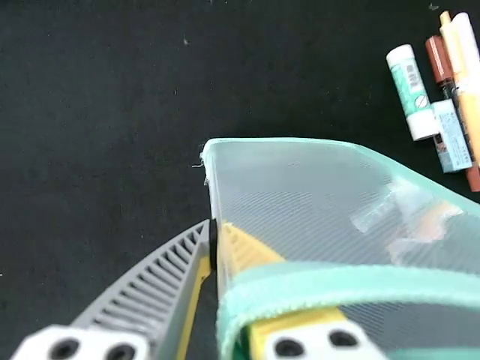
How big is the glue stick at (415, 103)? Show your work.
True size ~ 8.1 cm
Edge pixels: (396, 48), (427, 137)
Size in the image = sqrt((427 - 396)**2 + (137 - 48)**2) = 94 px
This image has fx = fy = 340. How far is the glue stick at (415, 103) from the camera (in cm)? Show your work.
Distance from the camera = focal length * true size / size in the image = 340 * 8.1 / 94 = 29.3 cm
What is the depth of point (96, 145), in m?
0.320
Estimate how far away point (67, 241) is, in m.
0.311
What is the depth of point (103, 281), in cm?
30.4
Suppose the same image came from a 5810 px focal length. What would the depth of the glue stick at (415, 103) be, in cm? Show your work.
Distance from the camera = focal length * true size / size in the image = 5810 * 8.1 / 94 = 500.6 cm
